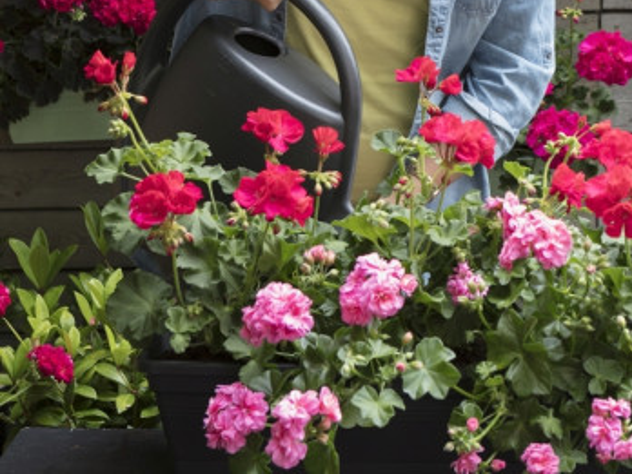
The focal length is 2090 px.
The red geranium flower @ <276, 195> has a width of 0.3 feet.
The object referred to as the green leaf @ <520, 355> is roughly 0.3 feet long.
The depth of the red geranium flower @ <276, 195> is 7.2 feet.
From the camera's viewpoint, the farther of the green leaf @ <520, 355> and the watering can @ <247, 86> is the watering can.
